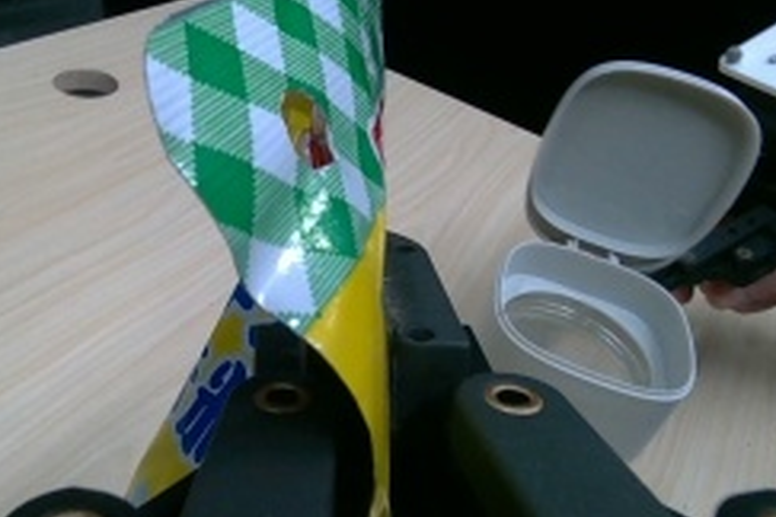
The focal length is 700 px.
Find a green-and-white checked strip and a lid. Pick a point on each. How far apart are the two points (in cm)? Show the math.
Green-and-white checked strip: pixel (282, 36), depth: about 7.3 cm
Lid: pixel (649, 151), depth: about 28.1 cm
Difference across the image: about 14.7 cm
Depth difference = 28.1 - 7.3 = 20.8 cm
Distance = sqrt(difference across the image^2 + depth difference^2) = sqrt(14.7^2 + 20.8^2) = 25.5 cm
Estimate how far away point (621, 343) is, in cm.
28.1
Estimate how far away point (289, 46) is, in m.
0.073
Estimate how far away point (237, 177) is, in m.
0.067
